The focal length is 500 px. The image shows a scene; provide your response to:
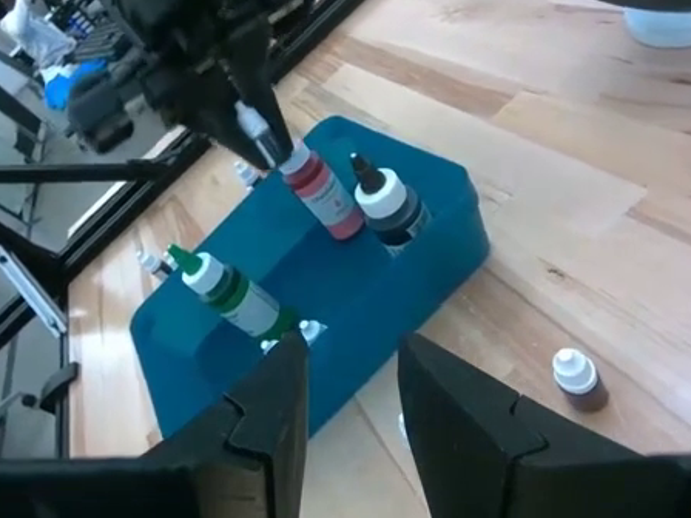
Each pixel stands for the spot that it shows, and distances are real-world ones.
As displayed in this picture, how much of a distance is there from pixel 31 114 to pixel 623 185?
19.597ft

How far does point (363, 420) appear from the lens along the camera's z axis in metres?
0.324

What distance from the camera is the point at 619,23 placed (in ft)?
1.347

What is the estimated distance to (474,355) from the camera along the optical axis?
31.1 cm

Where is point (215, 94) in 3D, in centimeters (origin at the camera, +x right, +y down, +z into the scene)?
(-8.3, -10.4, 31.3)

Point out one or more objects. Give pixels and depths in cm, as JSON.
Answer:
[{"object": "red bottle", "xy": [327, 201], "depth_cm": 40.6}]

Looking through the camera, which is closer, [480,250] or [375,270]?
[480,250]

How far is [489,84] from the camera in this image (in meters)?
0.454

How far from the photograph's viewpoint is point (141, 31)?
0.294 metres

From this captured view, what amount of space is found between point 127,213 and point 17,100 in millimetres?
5160

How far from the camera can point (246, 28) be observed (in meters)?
0.307

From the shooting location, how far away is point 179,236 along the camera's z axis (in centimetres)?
60.3

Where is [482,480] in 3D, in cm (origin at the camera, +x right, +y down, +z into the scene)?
(1.8, 3.0, 6.9)

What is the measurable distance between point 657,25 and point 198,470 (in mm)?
449

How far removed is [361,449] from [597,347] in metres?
0.147

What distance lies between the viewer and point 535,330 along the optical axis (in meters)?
0.300

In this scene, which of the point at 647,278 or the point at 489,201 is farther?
the point at 489,201
